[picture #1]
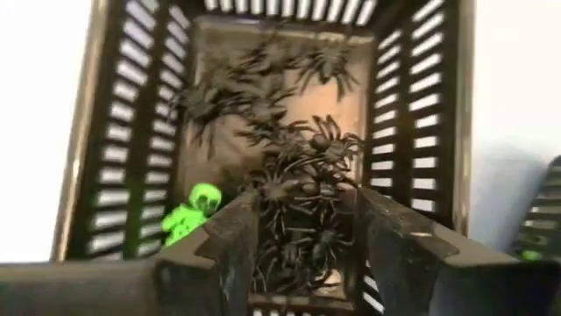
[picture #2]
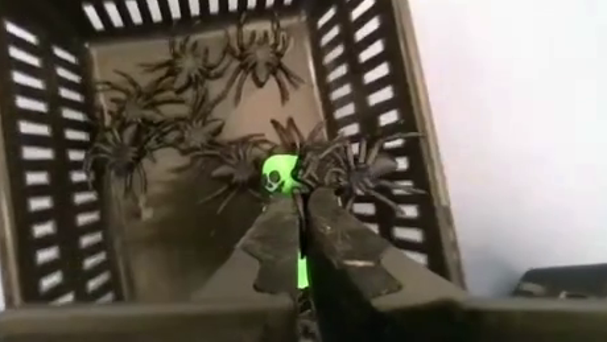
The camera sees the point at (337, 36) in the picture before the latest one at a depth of 14.4 cm.
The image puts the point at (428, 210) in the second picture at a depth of 12.4 cm.
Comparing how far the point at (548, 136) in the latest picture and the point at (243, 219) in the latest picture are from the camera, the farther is the point at (548, 136) in the latest picture.
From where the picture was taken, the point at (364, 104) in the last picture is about 14.5 cm away.
